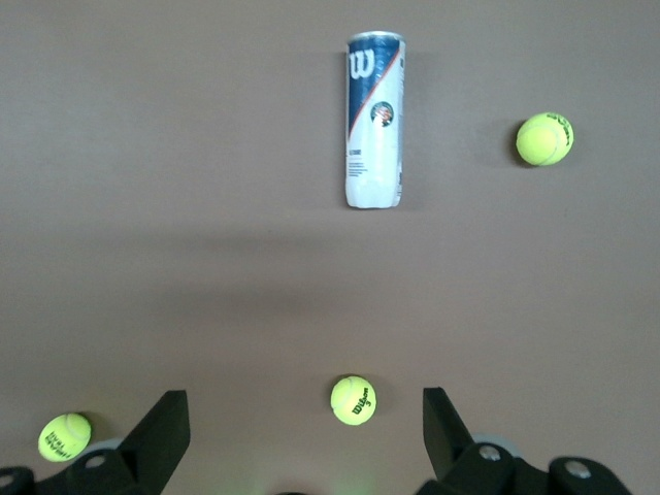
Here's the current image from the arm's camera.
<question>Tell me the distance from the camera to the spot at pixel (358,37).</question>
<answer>Approximately 47.9 centimeters.</answer>
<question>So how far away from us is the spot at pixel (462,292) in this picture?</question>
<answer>Approximately 59.8 centimeters.</answer>
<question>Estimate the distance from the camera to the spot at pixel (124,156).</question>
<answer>Approximately 57.4 centimeters.</answer>
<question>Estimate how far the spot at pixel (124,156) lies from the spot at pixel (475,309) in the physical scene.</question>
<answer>Approximately 56.6 centimeters.</answer>
